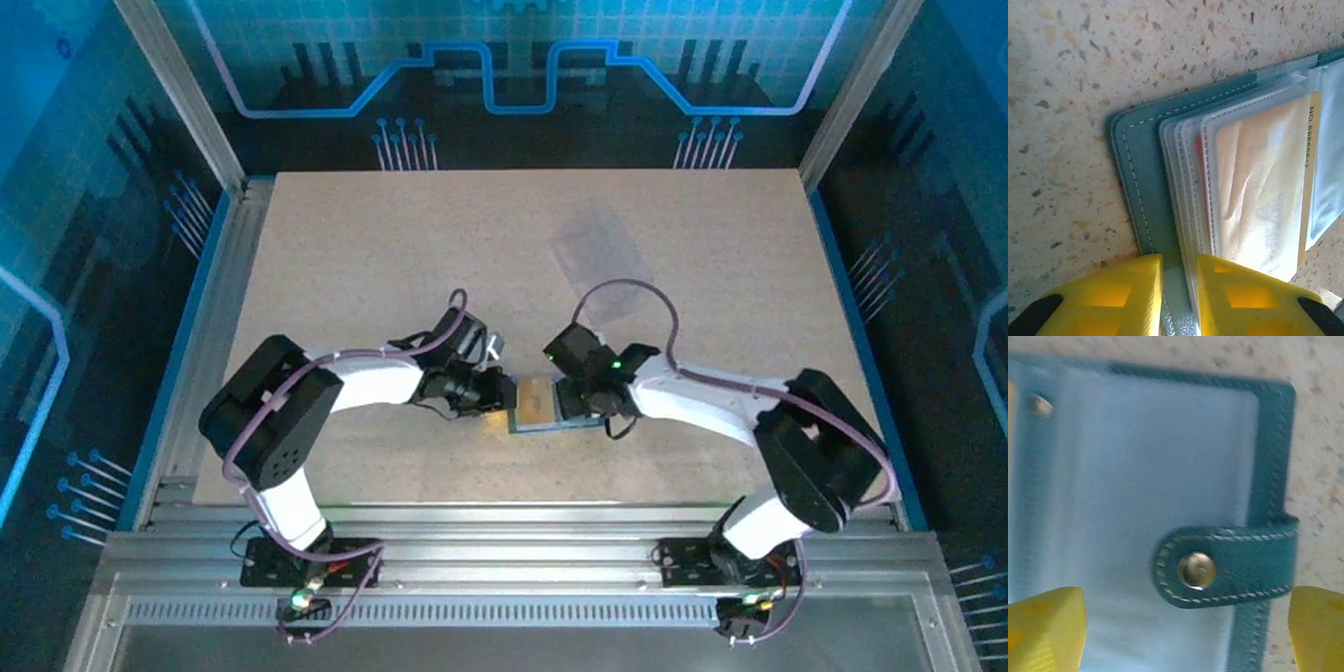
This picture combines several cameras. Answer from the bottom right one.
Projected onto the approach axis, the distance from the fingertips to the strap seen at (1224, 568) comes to 0.019 m.
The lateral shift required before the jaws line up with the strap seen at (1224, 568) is 0.011 m to the right.
